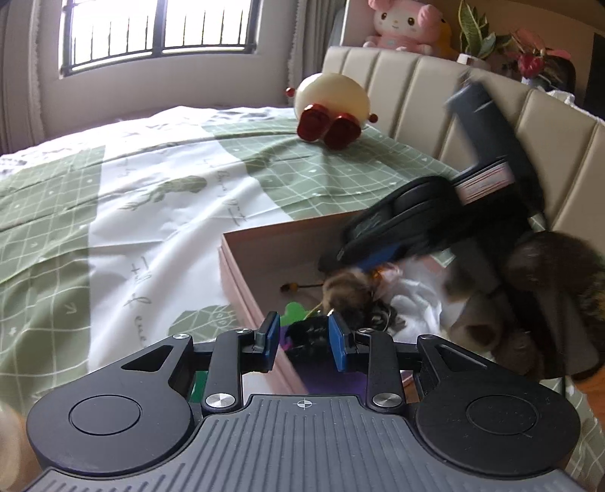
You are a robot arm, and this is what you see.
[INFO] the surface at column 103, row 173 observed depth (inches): 18.8
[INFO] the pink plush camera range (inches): 33.9
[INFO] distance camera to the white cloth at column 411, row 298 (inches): 10.3
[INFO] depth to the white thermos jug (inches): No white thermos jug in this image
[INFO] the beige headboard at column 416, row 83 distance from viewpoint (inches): 27.4
